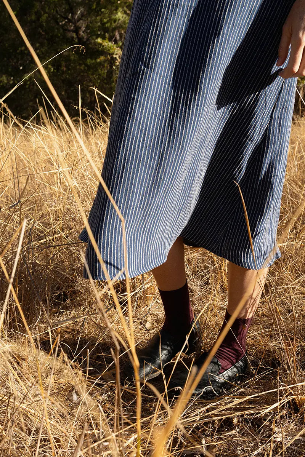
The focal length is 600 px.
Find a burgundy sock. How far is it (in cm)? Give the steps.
Location: (233, 342)
Endpoints: (222, 372), (240, 319)
Span in pixels = sqrt((240 - 222)**2 + (372 - 319)**2) = 56 px
Actual span ~ 15.1 cm
Depth = focal length * actual span / span in pixels = 600 * 15.1 / 56 = 161.8 cm
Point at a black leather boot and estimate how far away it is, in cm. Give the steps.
Location: (209, 377)
Endpoints: (169, 387), (246, 368)
Span in pixels = sqrt((246 - 169)**2 + (387 - 368)**2) = 79 px
Actual span ~ 20.9 cm
Depth = focal length * actual span / span in pixels = 600 * 20.9 / 79 = 158.7 cm
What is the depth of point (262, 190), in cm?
143.2
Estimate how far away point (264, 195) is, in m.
1.432
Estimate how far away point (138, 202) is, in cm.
129.2
